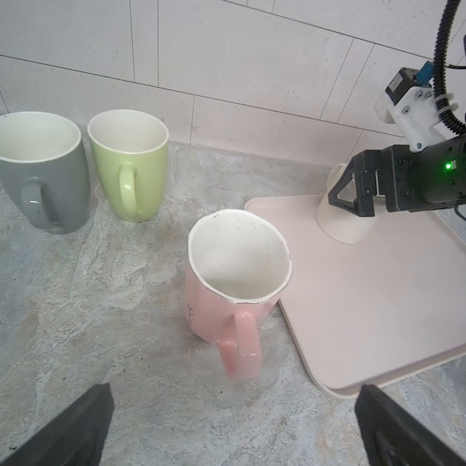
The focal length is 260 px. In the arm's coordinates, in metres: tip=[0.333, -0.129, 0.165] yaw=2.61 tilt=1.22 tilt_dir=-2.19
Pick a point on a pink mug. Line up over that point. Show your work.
Pink mug: at (224, 305)
Where the gripper would land: (193, 450)
Gap right in the image: about 0.004 m
Gap up in the image: about 0.066 m
Image right, in the arm's axes = (cos(yaw), sin(yaw)) = (cos(2.61), sin(2.61)) = (-0.862, 0.507)
Image up, in the arm's axes = (-sin(yaw), cos(yaw)) = (-0.507, -0.862)
Move = gap right * image right + gap up * image up = 0.004 * (-0.862, 0.507) + 0.066 * (-0.507, -0.862) = (-0.037, -0.055) m
Target = tip + move = (0.333, -0.129) + (-0.037, -0.055) = (0.296, -0.184) m
Distance to move = sqrt((-0.037)^2 + (-0.055)^2) = 0.066 m
Lined up to begin with (within 0.02 m)? 0.066 >= 0.02, so no
